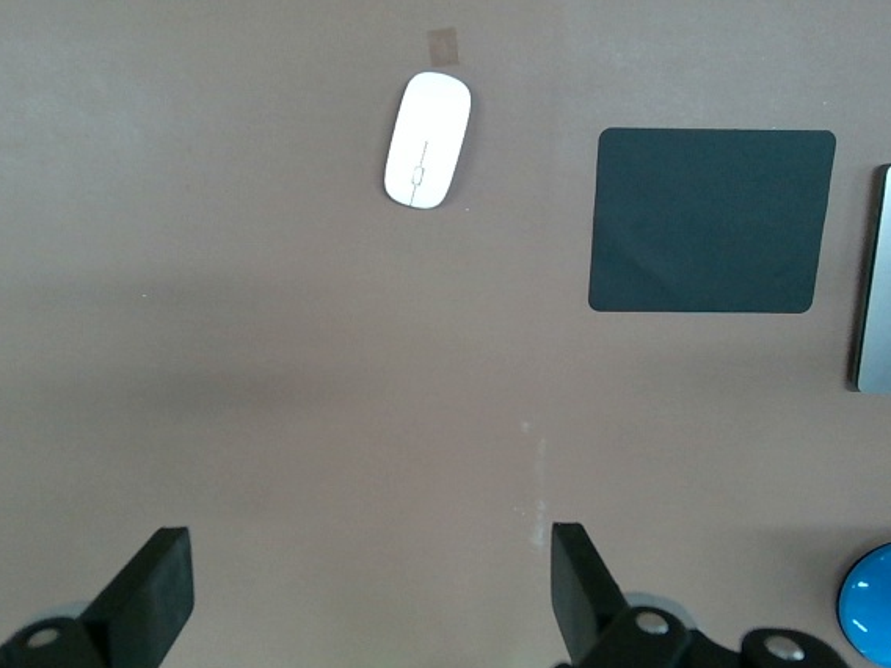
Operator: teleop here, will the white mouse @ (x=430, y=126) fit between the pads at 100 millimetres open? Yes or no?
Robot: yes
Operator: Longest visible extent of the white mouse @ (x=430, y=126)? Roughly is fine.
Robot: approx. 113 millimetres
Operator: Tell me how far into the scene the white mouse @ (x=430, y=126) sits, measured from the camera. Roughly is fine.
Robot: approx. 512 millimetres
